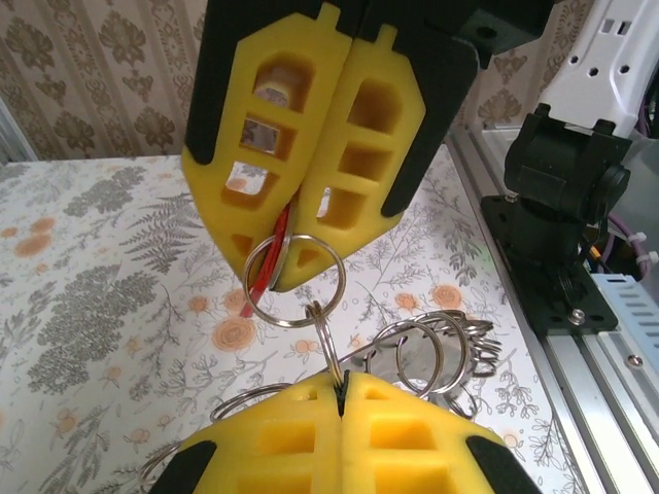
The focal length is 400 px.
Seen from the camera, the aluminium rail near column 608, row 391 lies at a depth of 30 cm.
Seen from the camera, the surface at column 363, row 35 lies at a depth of 7 cm.
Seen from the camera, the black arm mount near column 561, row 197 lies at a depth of 32 cm.
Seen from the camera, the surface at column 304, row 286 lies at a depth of 40 cm.
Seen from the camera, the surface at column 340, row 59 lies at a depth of 8 cm.
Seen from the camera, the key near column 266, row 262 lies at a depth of 9 cm.
